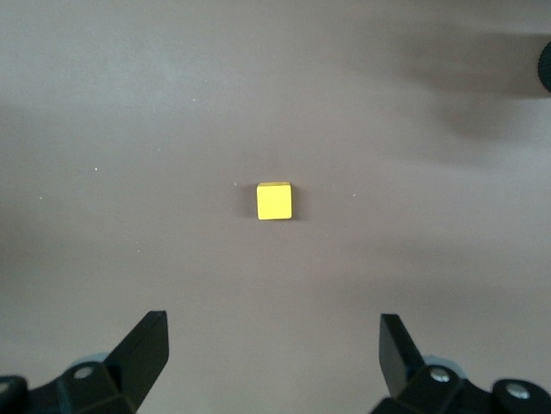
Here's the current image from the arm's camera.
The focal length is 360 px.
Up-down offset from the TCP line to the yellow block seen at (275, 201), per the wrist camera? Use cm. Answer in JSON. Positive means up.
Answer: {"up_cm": 0.2}
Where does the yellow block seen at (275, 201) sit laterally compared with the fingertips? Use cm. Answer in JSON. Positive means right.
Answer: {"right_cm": -2.4}
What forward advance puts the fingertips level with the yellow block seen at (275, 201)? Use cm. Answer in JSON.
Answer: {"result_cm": 37.1}
